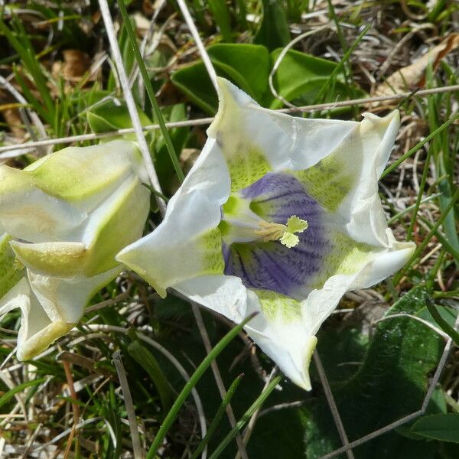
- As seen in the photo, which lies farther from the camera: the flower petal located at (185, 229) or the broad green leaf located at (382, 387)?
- The broad green leaf
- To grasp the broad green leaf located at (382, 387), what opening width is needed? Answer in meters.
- 0.025 m
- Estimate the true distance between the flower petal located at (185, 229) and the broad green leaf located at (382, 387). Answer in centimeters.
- 5.9 cm
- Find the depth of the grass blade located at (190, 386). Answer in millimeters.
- 161 mm
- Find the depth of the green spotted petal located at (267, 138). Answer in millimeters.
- 170 mm
